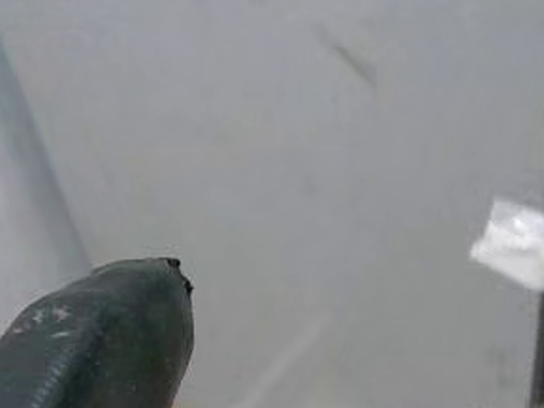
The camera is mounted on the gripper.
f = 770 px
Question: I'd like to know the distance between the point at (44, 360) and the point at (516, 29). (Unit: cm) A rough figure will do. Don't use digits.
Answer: twenty-three centimetres

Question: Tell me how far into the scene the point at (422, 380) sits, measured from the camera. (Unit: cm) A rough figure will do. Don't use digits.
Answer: forty-one centimetres

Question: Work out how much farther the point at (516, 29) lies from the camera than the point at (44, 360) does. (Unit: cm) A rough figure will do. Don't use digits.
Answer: nineteen centimetres

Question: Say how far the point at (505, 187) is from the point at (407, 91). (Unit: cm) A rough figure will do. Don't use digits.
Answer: six centimetres

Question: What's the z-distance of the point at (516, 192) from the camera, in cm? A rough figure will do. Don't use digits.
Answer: thirty centimetres

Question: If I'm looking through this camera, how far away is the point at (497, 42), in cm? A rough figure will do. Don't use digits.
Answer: twenty-seven centimetres

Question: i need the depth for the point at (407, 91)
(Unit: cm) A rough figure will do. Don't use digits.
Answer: thirty-one centimetres

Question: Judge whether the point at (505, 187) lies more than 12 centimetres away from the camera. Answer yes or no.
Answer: yes

